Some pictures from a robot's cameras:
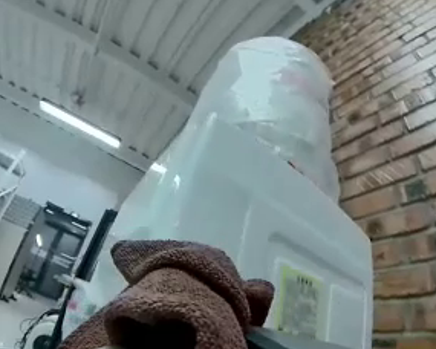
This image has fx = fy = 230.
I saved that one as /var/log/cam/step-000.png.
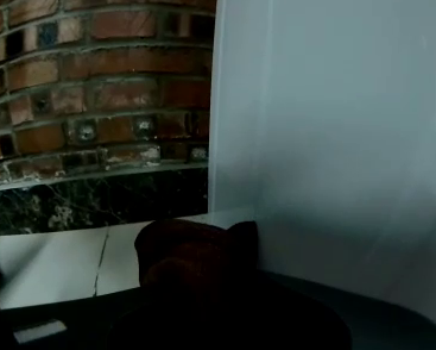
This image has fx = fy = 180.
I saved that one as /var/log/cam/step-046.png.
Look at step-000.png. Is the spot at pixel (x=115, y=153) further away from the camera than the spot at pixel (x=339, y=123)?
yes
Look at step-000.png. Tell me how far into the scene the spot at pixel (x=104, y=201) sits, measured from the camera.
12.9ft
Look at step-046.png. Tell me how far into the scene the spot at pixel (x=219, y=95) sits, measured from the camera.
0.5ft
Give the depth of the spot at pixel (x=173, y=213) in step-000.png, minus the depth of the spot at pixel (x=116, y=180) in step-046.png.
-0.7ft
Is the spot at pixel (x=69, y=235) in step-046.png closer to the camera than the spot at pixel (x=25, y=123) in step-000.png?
yes
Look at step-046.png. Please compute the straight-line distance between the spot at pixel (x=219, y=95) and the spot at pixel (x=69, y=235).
1.3ft
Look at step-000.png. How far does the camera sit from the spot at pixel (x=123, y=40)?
7.3ft
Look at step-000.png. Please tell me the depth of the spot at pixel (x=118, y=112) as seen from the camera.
10.1ft
